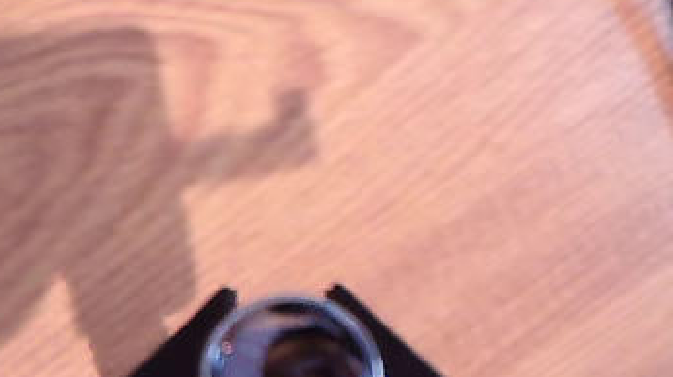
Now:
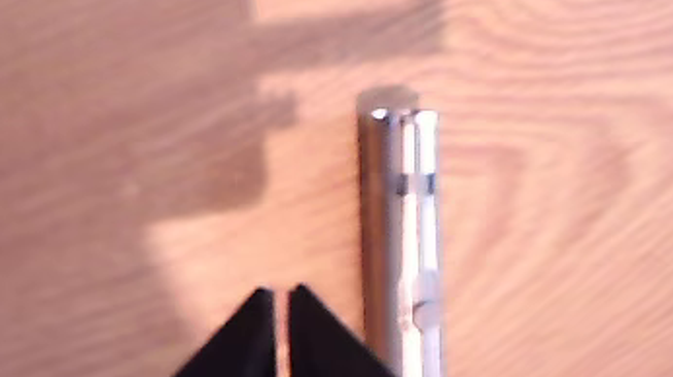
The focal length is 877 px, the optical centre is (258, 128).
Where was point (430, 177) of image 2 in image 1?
moved
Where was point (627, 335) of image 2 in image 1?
[332, 237]
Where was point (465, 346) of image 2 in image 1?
[161, 244]
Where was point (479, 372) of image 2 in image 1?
[176, 272]
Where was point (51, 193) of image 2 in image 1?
out of view
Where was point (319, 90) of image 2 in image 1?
out of view
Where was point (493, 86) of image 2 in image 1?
out of view
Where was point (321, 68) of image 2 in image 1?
out of view
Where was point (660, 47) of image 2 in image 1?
out of view
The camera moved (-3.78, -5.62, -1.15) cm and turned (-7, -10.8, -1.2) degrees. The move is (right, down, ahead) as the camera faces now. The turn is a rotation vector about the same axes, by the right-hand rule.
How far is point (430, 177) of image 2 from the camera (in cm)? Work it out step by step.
Match in image 1: it moved, so can't triangulate
Estimated depth ≈ 21.7 cm
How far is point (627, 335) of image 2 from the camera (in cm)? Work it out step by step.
Match in image 1: (332, 237)
Lens distortion: small
Corrected for the turn = (332, 237) rotated by (7, 10.8, 1.2) degrees = (501, 134)
Shift in y = 134 − 335 = -201 px
Pixels from centre = 134 − 128 = 6 px
Depth = (focal length × move down − pixels from centre × move ahead) ÷ shift = (877 × (-5.62) − 6 × (-1.15)) ÷ (-201) = (-4928.74 − (-6.9)) ÷ (-201) = -4921.84 ÷ (-201) = 24.5 cm
